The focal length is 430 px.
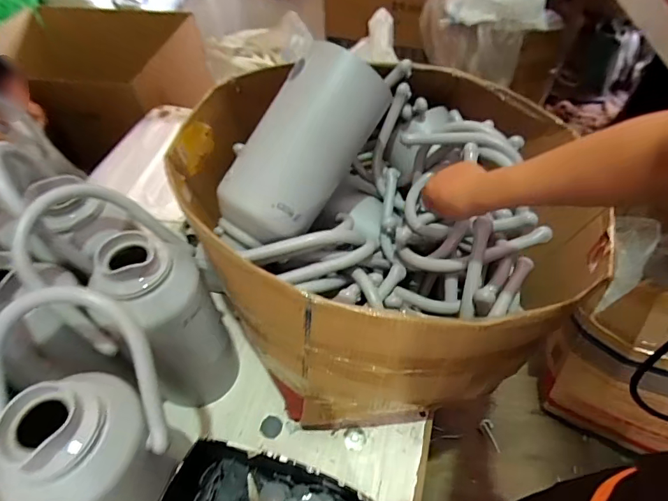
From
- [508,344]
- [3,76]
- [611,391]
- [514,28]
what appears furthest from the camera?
[514,28]

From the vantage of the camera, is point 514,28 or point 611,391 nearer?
point 611,391

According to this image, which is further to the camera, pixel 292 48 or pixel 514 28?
pixel 514 28

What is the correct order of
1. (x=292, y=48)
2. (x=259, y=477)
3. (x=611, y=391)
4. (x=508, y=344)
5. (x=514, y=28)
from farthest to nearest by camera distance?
1. (x=514, y=28)
2. (x=292, y=48)
3. (x=611, y=391)
4. (x=259, y=477)
5. (x=508, y=344)

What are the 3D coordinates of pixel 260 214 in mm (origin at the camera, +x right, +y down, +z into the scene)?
(-112, -55, 658)

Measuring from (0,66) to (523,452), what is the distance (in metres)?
1.946

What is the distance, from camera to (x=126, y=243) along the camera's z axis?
596 mm

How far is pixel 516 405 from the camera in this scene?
1369mm

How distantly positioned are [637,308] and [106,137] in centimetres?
175.8

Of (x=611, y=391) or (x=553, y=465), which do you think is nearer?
(x=611, y=391)

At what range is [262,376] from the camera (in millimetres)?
845

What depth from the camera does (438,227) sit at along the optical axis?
773mm

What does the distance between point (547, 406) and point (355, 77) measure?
118.6cm

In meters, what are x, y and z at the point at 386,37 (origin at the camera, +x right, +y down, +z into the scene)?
(0.196, -0.793, 1.619)

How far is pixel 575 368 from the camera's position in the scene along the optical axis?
3.986ft

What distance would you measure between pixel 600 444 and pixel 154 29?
2.213m

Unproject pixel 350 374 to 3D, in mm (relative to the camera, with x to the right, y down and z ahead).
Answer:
(24, 176, 615)

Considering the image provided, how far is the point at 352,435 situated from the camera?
0.765 metres

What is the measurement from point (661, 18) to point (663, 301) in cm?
79.5

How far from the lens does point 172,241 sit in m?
0.688

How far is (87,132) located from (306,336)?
54.99 inches

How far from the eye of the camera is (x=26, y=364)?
57.2cm

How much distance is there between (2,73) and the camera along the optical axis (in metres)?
1.287
